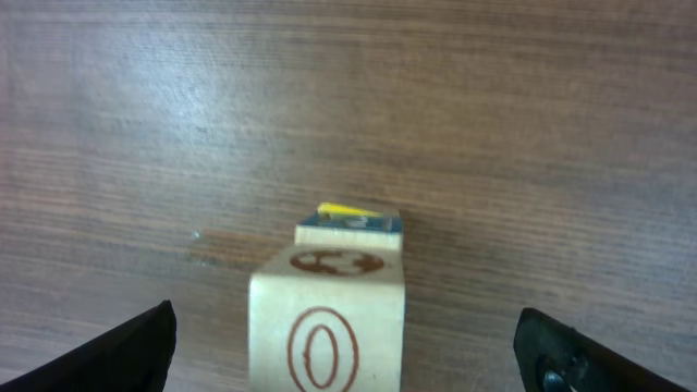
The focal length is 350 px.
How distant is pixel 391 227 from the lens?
0.106m

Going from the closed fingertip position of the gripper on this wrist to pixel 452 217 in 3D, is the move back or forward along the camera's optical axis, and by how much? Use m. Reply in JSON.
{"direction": "forward", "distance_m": 0.058}

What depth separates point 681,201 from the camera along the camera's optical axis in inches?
5.53

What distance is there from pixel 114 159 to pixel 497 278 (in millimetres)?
187

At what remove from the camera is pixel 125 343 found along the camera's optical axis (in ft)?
0.243

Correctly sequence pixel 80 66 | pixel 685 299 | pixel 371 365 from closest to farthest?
pixel 371 365
pixel 685 299
pixel 80 66

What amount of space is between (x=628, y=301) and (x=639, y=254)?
2.0 centimetres

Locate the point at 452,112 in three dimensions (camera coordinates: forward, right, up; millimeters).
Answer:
(149, 45, 35)

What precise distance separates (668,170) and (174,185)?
21.3 cm

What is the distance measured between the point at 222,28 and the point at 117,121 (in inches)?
2.70

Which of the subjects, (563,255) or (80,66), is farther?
(80,66)

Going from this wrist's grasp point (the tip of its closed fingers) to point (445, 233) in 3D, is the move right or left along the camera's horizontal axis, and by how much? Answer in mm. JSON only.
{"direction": "right", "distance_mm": 44}

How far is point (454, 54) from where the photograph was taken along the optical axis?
14.7 centimetres

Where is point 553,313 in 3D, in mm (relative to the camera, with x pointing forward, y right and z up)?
(150, 90, -51)

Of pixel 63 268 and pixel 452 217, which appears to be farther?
pixel 63 268

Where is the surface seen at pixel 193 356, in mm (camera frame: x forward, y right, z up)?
(174, -75, -80)

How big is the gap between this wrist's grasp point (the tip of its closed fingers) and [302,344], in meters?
0.027

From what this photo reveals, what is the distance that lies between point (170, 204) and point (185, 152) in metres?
0.026

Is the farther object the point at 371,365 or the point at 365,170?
the point at 365,170

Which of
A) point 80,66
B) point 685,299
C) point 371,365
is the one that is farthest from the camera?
point 80,66

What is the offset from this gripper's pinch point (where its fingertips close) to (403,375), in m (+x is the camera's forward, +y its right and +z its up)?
(0.066, 0.027, -0.048)

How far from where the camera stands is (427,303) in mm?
157

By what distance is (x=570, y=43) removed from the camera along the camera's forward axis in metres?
0.141

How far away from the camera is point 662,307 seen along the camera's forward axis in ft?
0.474

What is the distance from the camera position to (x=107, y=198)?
17.4 cm

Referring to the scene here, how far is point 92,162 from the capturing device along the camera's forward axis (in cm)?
17.3
